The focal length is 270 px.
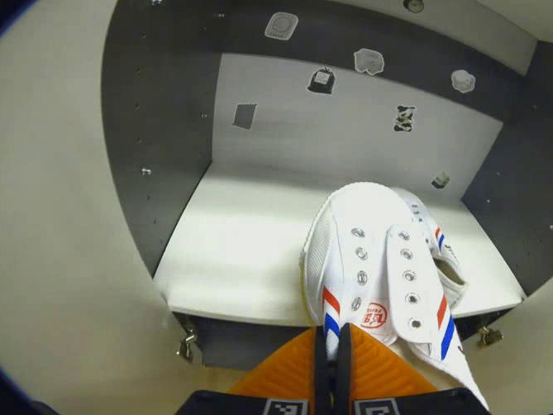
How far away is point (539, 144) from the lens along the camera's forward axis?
0.243 metres

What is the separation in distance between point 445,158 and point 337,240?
0.380 metres

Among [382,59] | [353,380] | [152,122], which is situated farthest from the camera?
[382,59]

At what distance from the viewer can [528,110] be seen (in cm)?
25.8

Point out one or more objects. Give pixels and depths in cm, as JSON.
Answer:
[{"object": "shelf", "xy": [231, 254], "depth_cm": 29.4}]

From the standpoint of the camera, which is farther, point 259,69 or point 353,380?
point 259,69

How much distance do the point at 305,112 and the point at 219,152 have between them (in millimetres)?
160

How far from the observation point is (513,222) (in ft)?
0.970

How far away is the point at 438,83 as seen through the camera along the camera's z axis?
0.309 metres

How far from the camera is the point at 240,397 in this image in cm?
6.1

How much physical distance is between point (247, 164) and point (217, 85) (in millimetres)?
159

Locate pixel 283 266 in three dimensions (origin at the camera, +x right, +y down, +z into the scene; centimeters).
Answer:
(0.6, 7.3, 28.4)

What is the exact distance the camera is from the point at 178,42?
7.58 inches

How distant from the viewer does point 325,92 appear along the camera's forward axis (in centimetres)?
34.8

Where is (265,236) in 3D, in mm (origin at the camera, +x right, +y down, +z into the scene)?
(-14, 39, 322)

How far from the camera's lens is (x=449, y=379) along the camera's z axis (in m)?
0.084

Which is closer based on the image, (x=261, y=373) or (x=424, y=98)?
(x=261, y=373)

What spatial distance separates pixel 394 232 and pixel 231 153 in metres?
0.338
